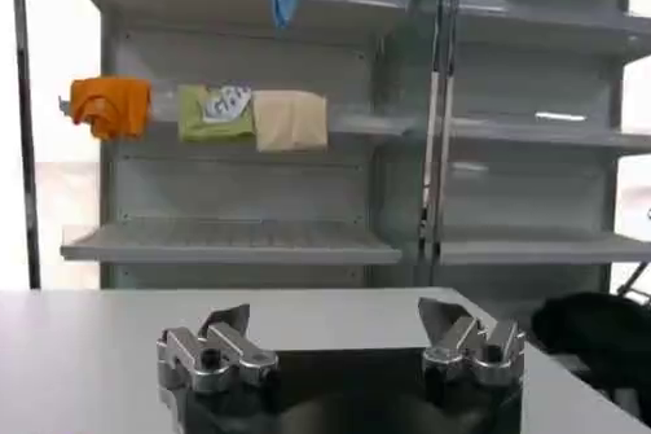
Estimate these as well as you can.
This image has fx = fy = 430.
camera depth of the cloth located at (108,99) (mm):
1045
width of the cloth located at (108,99) in scene (mm):
187
